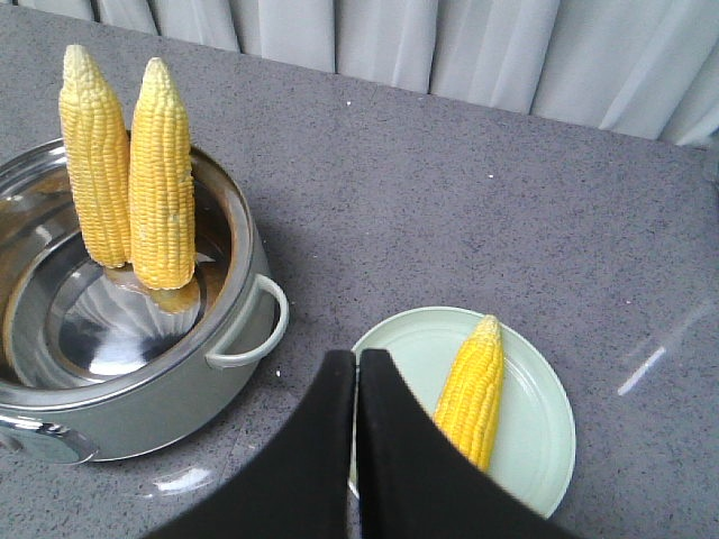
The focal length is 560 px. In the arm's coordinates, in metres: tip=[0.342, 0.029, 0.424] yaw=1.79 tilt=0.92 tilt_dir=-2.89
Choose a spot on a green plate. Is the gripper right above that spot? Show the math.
Green plate: at (535, 444)
Going straight down, the gripper lands at: (359, 535)
Offset right in the picture ≈ 0.136 m
Offset up in the picture ≈ 0.065 m
Picture right, in the arm's axes = (cos(yaw), sin(yaw)) = (cos(1.79), sin(1.79)) = (-0.217, 0.976)
Picture up, in the arm's axes = (-sin(yaw), cos(yaw)) = (-0.976, -0.217)
Move = offset right × picture right + offset up × picture up = 0.136 × (-0.217, 0.976) + 0.065 × (-0.976, -0.217) = (-0.093, 0.119) m
Target = tip + move = (0.342, 0.029) + (-0.093, 0.119) = (0.249, 0.148) m
Distance to move = √((-0.093)² + 0.119²) = 0.151 m
Lined up (within 0.02 m)? 0.151 ≥ 0.02, so no
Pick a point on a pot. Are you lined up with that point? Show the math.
Pot: at (71, 365)
Going straight down, the gripper lands at: (359, 535)
Offset right in the picture ≈ -0.231 m
Offset up in the picture ≈ 0.117 m
Picture right, in the arm's axes = (cos(yaw), sin(yaw)) = (cos(1.79), sin(1.79)) = (-0.217, 0.976)
Picture up, in the arm's axes = (-sin(yaw), cos(yaw)) = (-0.976, -0.217)
Move = offset right × picture right + offset up × picture up = -0.231 × (-0.217, 0.976) + 0.117 × (-0.976, -0.217) = (-0.064, -0.251) m
Target = tip + move = (0.342, 0.029) + (-0.064, -0.251) = (0.278, -0.222) m
Distance to move = √((-0.064)² + (-0.251)²) = 0.259 m
Lined up (within 0.02 m)? 0.259 ≥ 0.02, so no
